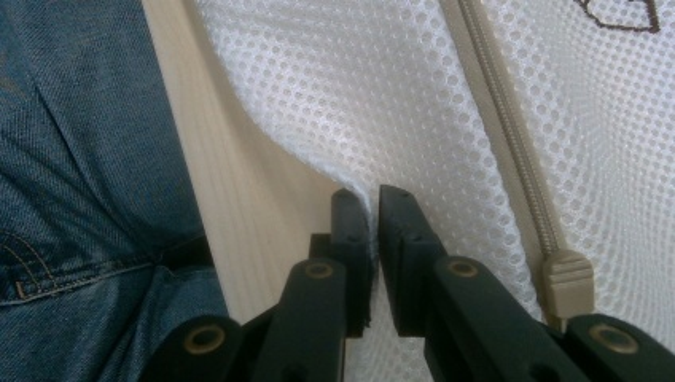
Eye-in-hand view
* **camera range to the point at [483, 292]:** 6.1 cm
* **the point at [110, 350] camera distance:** 18.0 cm
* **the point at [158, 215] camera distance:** 22.1 cm
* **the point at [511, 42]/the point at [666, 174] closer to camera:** The point at [511, 42]
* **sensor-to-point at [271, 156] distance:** 11.8 cm
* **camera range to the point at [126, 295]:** 19.1 cm
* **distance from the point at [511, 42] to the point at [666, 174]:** 7.3 cm
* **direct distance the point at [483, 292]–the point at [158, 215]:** 21.3 cm
